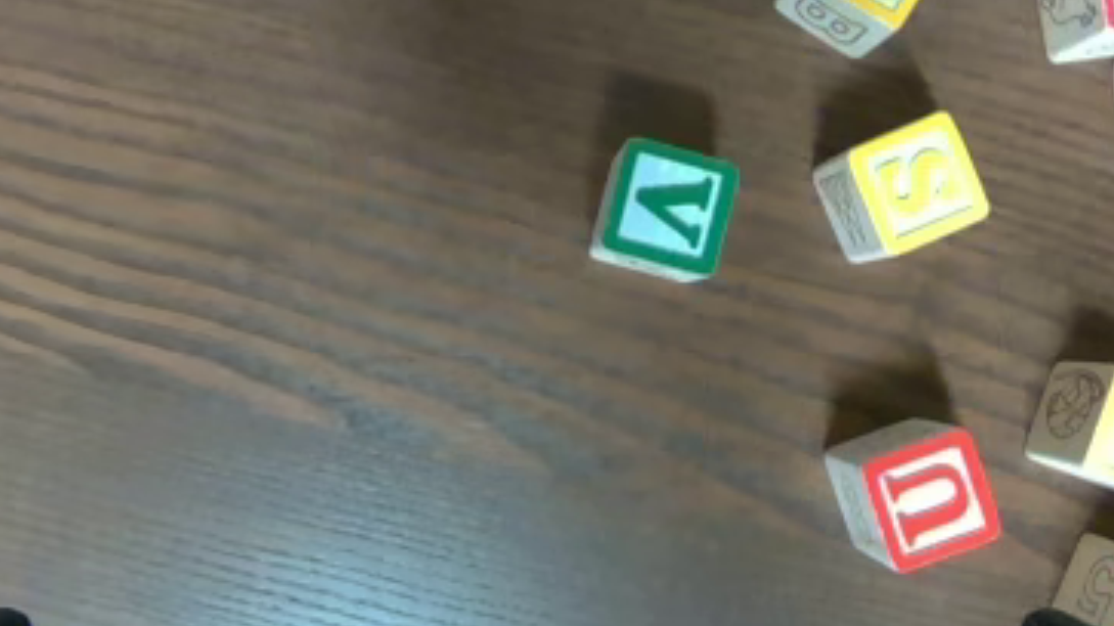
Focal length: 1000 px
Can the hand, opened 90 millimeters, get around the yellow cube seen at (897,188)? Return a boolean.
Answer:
True
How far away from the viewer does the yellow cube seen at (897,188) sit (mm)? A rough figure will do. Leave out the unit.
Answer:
258
